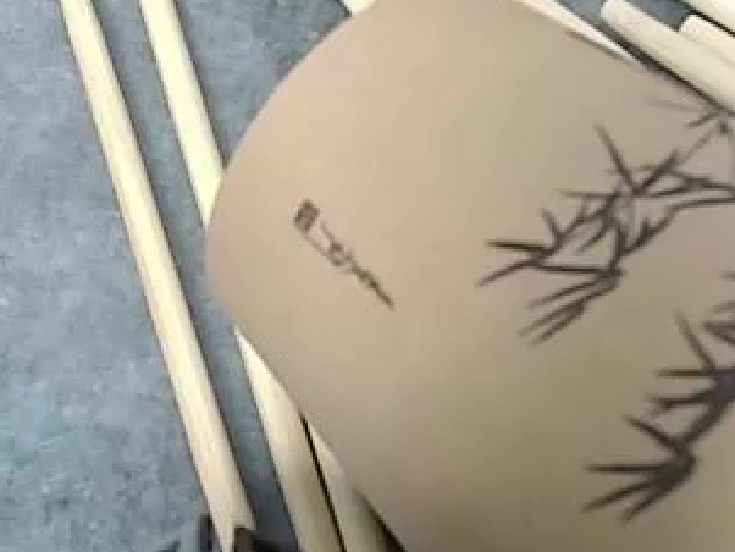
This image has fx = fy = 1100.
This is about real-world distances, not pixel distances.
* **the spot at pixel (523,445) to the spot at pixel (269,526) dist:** 2.7 in.
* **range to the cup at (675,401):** 3.7 in.
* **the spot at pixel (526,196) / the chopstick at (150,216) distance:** 3.2 in.
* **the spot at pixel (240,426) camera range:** 6.4 in.
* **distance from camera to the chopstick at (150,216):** 6.8 in.
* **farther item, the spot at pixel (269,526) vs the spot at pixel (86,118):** The spot at pixel (86,118).
